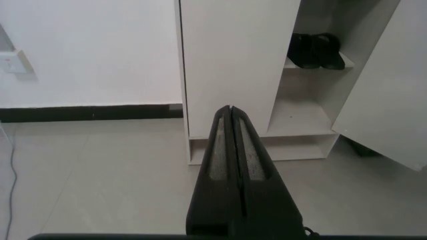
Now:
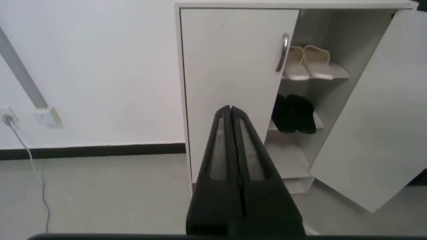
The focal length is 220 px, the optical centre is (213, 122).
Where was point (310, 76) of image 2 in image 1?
out of view
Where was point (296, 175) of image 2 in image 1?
[316, 132]
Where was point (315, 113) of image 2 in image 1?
[341, 51]
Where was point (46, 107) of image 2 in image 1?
[12, 49]
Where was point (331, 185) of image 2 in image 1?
[361, 142]
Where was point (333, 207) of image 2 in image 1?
[360, 175]
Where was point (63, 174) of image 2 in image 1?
[38, 138]
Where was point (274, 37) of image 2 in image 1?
out of view
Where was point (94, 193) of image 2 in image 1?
[73, 158]
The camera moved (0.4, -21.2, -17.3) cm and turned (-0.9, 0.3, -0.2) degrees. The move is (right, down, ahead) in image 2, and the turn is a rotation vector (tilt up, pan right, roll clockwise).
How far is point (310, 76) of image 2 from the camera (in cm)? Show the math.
In image 1: out of view, so can't triangulate
Depth ~ 70.4 cm
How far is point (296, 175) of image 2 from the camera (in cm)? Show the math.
In image 1: (316, 132)
Lens distortion: small
With the camera's turn undone = (316, 132) rotated by (0.9, -0.3, 0.2) degrees = (315, 129)
Shift in y = 129 - 175 = -46 px
Pixels from centre = 129 - 122 = 7 px
Depth = (focal length * move down - pixels from centre * move ahead) / shift = (220 * (-21.2) - 7 * (-17.3)) / (-46) = (-4664 - (-121.1)) / (-46) = -4542.9 / (-46) = 98.8 cm
